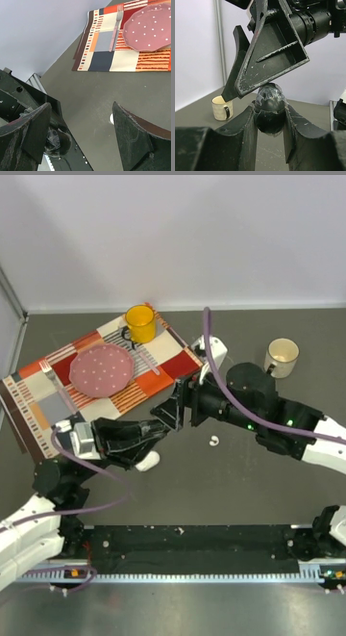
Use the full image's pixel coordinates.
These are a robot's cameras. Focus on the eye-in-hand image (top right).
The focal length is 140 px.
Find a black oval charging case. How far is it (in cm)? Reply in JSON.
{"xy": [269, 115], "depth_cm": 11.1}
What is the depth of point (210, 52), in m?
0.877
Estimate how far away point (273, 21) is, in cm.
14.9
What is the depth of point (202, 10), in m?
0.776
